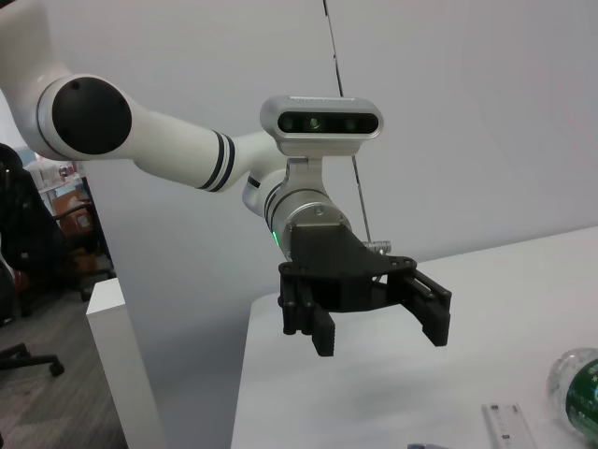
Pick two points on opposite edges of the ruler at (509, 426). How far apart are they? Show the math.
Physical size ≈ 3.0 cm
Endpoints: (490, 433), (525, 422)
Size in pixels = √((525 - 490)² + (433 - 422)²) = 37 px
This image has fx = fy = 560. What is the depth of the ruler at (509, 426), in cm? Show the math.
Distance = focal length · physical size / size in pixels = 560 · 3.0 / 37 = 45.4 cm
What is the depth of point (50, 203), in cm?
430.7
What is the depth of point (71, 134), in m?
0.434
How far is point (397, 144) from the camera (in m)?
0.833
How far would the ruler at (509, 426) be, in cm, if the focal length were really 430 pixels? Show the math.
Distance = focal length · physical size / size in pixels = 430 · 3.0 / 37 = 34.9 cm
